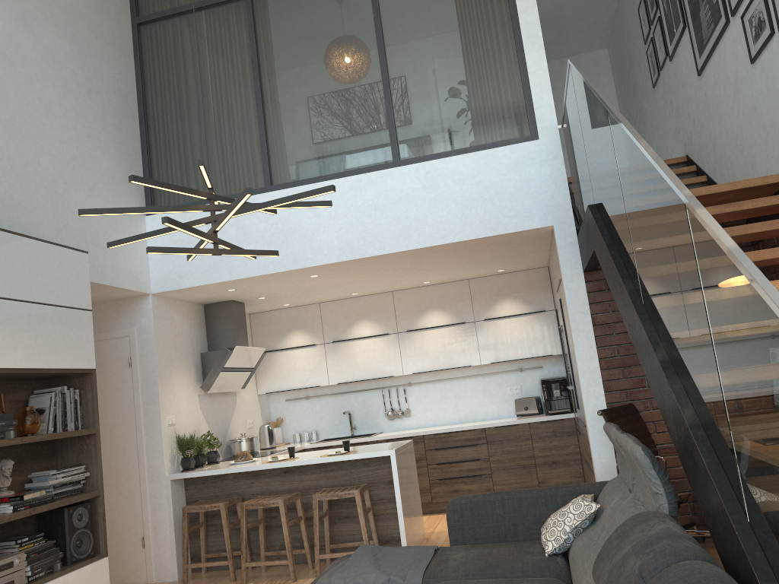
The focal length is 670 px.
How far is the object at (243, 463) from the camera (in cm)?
591.2
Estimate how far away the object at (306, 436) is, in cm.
784.0
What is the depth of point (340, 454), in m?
5.53
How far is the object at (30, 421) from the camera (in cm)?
398.4
